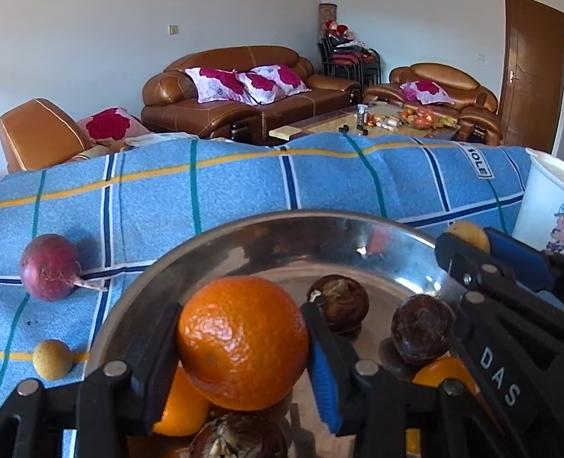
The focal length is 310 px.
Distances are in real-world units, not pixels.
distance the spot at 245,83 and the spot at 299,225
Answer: 2.36 m
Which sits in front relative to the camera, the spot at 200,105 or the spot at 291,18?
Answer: The spot at 200,105
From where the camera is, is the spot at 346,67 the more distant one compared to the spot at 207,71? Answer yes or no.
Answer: Yes
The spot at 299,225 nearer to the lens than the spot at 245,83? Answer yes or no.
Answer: Yes
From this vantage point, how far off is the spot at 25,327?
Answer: 0.16 m
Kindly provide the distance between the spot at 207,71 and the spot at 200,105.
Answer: 0.40 m
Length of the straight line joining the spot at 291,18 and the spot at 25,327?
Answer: 4.07 m
